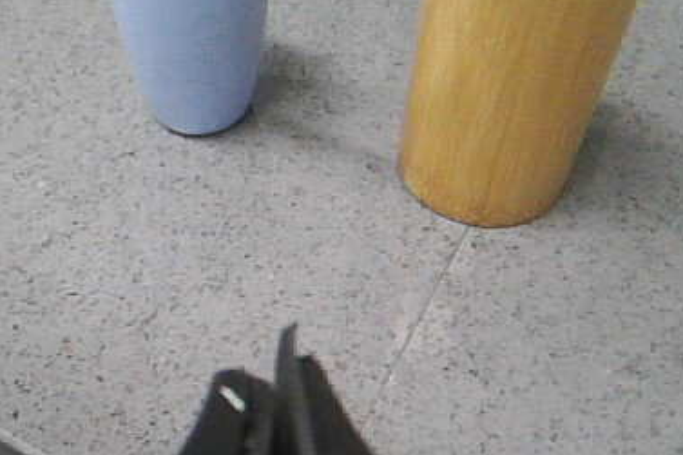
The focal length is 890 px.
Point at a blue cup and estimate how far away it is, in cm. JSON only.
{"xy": [192, 24], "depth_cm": 38.6}
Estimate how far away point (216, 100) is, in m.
0.432
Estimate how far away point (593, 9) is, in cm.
32.0
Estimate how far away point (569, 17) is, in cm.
32.1
